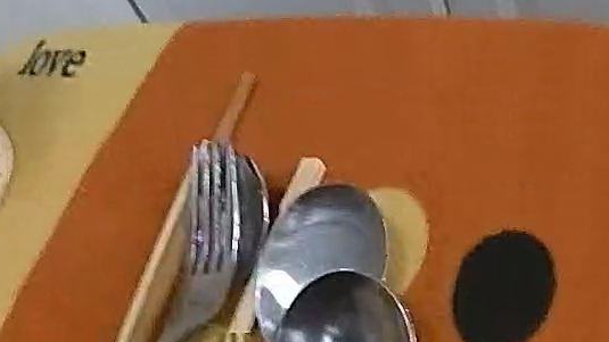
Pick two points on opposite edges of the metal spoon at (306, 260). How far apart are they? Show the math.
Real size: about 4.3 cm
Edges: (253, 298), (378, 210)
Apparent size = sqrt((378 - 253)^2 + (298 - 210)^2) = 153 px
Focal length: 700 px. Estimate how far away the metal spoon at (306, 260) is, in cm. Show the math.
Distance from the camera = focal length * real size / apparent size = 700 * 4.3 / 153 = 19.7 cm
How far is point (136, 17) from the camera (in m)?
0.913
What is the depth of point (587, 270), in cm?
17.8
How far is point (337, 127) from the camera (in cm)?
23.7
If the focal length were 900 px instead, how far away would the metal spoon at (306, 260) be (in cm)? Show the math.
Distance from the camera = focal length * real size / apparent size = 900 * 4.3 / 153 = 25.3 cm
